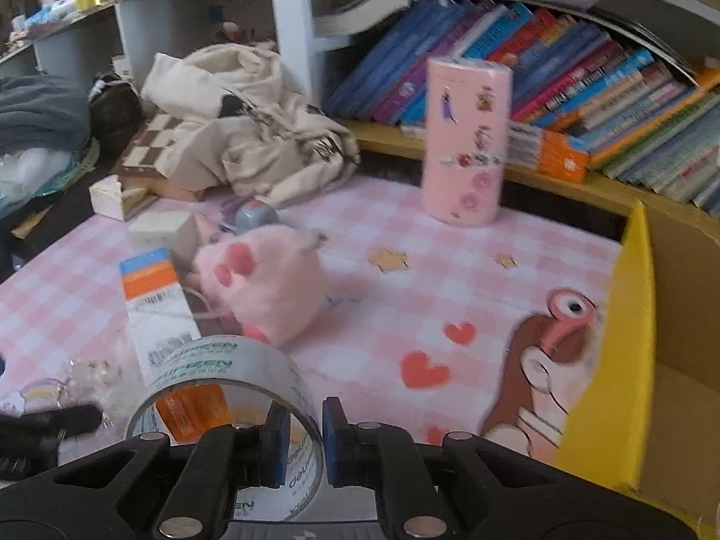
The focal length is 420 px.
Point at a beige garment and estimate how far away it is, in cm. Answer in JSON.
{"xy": [280, 152], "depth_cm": 44.3}
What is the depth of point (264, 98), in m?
0.445
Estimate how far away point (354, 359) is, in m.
0.280
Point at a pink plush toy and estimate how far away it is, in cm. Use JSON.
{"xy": [265, 275], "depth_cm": 25.8}
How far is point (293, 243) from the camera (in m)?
0.261
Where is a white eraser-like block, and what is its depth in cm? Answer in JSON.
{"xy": [154, 230], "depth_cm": 31.1}
